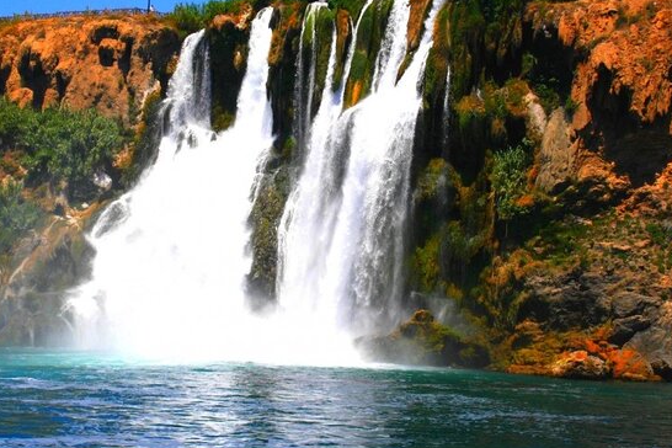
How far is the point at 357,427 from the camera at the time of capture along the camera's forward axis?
80.1 ft

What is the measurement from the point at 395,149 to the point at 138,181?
2257cm

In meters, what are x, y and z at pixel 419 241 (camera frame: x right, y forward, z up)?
(3.48, 48.14, -0.75)

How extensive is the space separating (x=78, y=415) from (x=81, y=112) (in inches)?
1972

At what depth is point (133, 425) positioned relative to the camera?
23.8 meters

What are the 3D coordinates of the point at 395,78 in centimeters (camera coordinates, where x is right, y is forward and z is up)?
(276, 5310, 675)

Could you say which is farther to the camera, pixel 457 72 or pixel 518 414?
pixel 457 72

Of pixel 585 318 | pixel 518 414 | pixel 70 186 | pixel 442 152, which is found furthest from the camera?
pixel 70 186

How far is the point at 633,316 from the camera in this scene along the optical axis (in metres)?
40.2

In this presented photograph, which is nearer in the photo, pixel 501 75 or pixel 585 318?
pixel 585 318

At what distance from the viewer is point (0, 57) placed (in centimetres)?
7855

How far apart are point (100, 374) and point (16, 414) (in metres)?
11.0

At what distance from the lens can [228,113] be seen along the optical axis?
66.6 meters

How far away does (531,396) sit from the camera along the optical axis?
3212 centimetres

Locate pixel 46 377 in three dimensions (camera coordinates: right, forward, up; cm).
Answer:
(-887, 3484, -469)

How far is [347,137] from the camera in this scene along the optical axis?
51.9 metres

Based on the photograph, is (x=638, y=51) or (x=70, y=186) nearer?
(x=638, y=51)

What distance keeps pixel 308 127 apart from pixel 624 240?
2046 centimetres

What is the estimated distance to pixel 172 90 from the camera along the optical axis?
68898mm

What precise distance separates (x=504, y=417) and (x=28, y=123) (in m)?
52.9

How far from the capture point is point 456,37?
5082cm

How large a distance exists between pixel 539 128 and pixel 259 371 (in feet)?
55.2

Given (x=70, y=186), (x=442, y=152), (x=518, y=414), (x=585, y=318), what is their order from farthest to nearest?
(x=70, y=186), (x=442, y=152), (x=585, y=318), (x=518, y=414)
